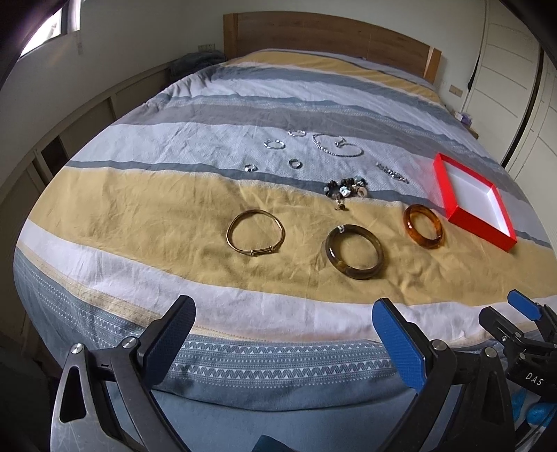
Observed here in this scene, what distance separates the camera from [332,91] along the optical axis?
69.3 cm

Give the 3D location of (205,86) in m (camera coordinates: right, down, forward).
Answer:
(-0.340, -0.660, 0.725)

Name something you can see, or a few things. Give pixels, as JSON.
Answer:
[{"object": "dark brown bangle", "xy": [354, 251]}, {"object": "empty red box", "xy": [475, 202]}, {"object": "low wooden ledge", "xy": [84, 115]}, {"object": "thin gold bangle", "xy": [255, 232]}, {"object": "amber bangle", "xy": [423, 226]}, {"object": "silver chain", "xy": [337, 145]}]

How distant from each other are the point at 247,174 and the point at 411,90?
1464 millimetres

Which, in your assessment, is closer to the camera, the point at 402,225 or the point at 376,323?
the point at 376,323

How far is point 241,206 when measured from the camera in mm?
286

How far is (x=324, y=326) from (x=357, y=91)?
38.10 inches

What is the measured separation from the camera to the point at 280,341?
190 mm

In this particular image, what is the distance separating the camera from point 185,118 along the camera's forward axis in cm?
46.4

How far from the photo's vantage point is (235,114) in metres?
0.491

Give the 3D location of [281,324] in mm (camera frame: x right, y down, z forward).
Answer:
(-2, 86, 198)

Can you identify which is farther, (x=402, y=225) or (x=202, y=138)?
(x=202, y=138)

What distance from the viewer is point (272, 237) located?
10.26 inches

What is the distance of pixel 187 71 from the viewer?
1213 mm

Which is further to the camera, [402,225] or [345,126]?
[345,126]

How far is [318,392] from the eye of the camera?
0.475 feet

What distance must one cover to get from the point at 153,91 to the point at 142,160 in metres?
1.501

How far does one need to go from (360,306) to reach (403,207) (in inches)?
7.48
